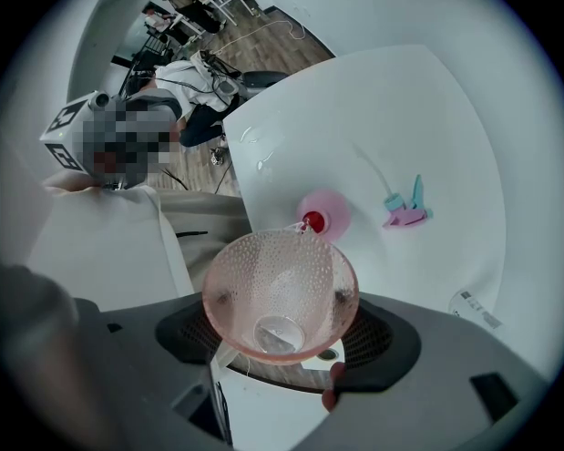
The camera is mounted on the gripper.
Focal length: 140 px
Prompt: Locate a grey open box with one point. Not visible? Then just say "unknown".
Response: unknown

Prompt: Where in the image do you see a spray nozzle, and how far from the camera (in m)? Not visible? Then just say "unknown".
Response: x=408, y=209, 0.184 m

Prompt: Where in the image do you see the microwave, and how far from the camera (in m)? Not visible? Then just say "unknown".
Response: unknown

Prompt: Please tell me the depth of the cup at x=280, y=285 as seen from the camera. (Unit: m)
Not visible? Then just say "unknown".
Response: 0.089 m

